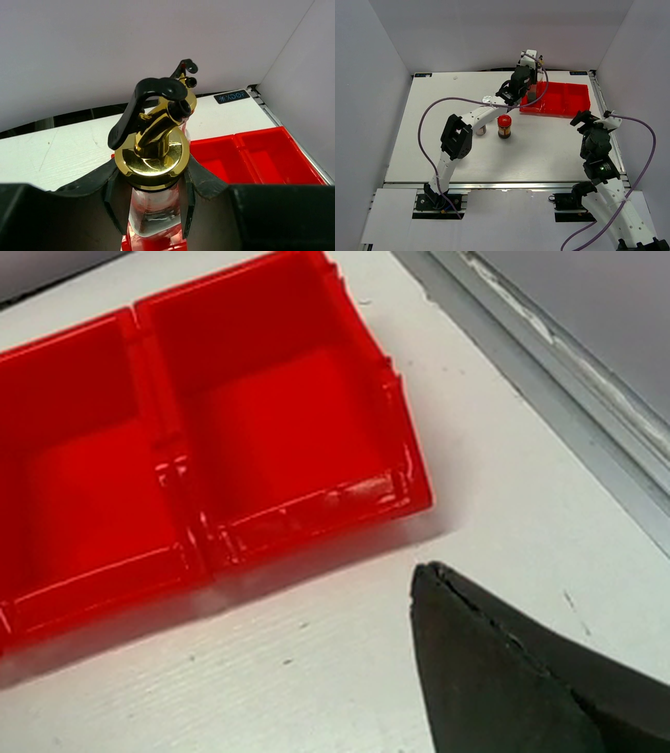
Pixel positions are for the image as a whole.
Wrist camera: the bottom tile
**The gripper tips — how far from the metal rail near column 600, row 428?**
About 0.396 m from the metal rail near column 600, row 428.

